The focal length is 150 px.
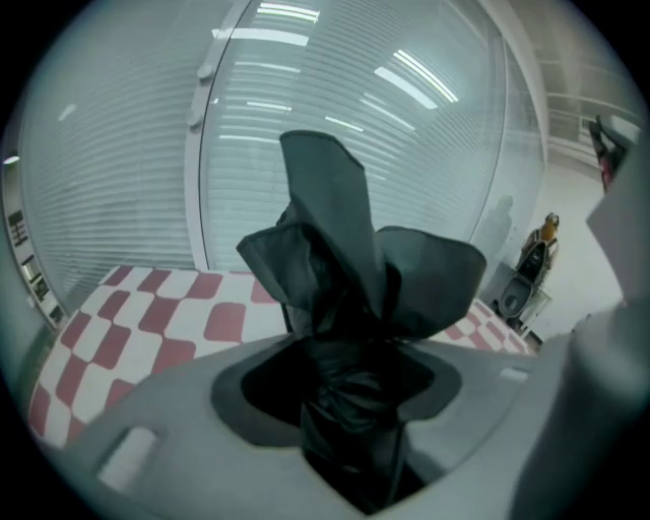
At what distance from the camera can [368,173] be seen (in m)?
0.386

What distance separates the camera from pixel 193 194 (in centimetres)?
28.3

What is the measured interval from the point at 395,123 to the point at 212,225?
0.570 metres

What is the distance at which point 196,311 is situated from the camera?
24.3cm

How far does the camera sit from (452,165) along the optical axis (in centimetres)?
44.5

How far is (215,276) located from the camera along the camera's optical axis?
34.6cm

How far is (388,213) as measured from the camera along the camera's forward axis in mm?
468

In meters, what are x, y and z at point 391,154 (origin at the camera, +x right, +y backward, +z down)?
(0.187, -0.374, -0.303)

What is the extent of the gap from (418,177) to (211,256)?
0.687m

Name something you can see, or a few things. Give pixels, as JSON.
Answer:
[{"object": "umbrella", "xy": [344, 296]}]

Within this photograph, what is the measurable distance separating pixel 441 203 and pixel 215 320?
2.645 feet

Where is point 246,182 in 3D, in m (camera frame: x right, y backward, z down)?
(-0.191, -0.316, -0.183)

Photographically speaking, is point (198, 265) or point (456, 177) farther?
point (456, 177)

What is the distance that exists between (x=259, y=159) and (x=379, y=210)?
0.361 metres

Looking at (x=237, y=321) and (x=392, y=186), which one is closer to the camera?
(x=237, y=321)

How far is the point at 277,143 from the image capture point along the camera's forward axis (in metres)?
0.293

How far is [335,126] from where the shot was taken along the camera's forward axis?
11.89 inches

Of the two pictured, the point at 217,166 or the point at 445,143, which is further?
the point at 445,143
